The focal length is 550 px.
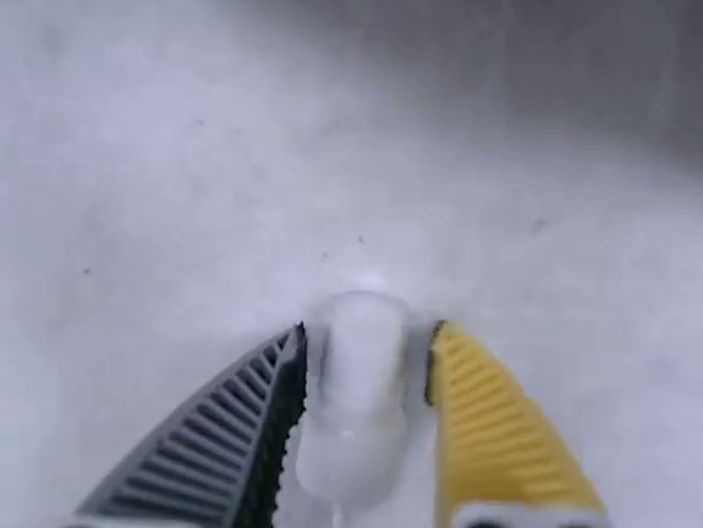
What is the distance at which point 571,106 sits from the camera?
0.12m

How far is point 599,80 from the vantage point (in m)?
0.12

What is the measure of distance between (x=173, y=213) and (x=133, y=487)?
6.6 cm

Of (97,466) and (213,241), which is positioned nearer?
(213,241)

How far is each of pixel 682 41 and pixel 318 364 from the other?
0.11m

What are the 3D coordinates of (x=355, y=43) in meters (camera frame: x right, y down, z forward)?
(0.001, -0.046, 0.115)

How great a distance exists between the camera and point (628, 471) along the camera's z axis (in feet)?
0.47

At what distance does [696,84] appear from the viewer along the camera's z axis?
0.375 feet

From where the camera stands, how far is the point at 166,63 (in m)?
0.12

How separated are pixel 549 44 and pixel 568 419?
0.09 metres

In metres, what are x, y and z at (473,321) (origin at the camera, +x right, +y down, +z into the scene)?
(0.030, 0.014, 0.136)

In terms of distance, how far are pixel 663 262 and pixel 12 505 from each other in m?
0.19

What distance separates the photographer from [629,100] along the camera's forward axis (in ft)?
0.38

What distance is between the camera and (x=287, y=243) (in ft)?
0.43

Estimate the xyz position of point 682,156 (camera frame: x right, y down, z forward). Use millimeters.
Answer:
(72, -23, 120)

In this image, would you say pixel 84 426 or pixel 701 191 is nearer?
pixel 701 191

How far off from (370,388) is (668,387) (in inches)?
2.92

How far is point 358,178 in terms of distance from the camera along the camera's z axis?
12.5cm

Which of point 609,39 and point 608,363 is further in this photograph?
point 608,363

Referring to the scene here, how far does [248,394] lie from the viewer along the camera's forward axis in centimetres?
10.5

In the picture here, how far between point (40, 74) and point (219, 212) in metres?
0.05
